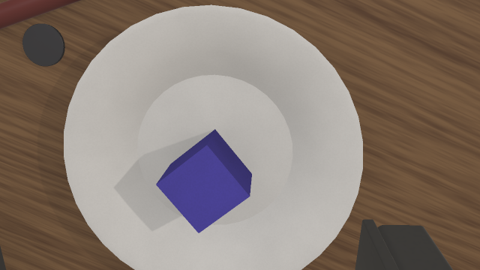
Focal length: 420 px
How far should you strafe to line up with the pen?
left 8.7 cm
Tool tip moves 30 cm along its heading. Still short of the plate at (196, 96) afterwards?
no
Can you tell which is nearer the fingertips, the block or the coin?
the block
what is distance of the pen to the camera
19.2 cm
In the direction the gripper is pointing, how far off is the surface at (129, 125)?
13.1 cm
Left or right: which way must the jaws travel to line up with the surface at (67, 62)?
left
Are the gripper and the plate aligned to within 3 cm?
yes
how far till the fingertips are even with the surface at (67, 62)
14.4 cm
